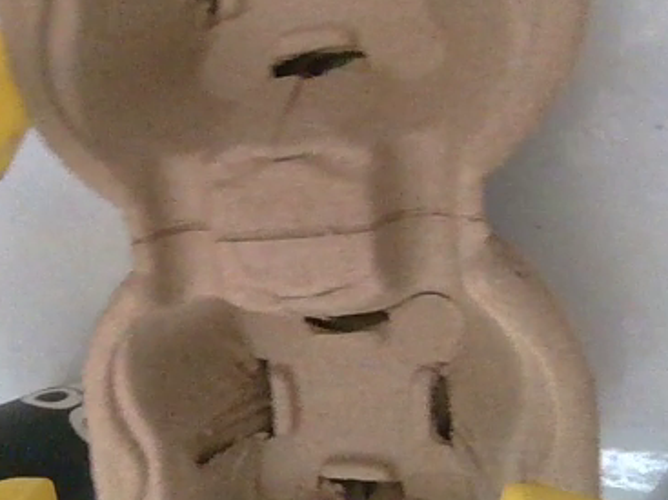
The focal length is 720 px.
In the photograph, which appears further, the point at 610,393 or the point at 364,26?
the point at 610,393

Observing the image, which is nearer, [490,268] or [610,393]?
[490,268]

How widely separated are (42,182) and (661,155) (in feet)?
0.637

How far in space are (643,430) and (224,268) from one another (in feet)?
0.383

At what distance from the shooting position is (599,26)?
6.72 inches

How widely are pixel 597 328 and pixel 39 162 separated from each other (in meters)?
0.188

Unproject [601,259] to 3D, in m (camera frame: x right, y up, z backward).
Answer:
(0.065, -0.002, -0.181)

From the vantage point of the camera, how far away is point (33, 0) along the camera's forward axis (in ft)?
0.381

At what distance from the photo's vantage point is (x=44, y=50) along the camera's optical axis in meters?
0.120

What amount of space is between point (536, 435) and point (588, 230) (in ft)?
0.217

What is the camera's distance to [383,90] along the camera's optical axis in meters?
0.127

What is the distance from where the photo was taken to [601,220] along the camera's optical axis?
179mm

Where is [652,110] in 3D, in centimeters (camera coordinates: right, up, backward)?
(7.2, 3.2, -17.0)

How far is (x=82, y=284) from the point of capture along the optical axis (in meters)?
0.249

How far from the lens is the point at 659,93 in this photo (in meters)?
0.169

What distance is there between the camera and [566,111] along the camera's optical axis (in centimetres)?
17.7

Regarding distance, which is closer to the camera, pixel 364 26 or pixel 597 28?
pixel 364 26

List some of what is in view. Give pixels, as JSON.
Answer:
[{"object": "cup carrier", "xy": [308, 186]}]
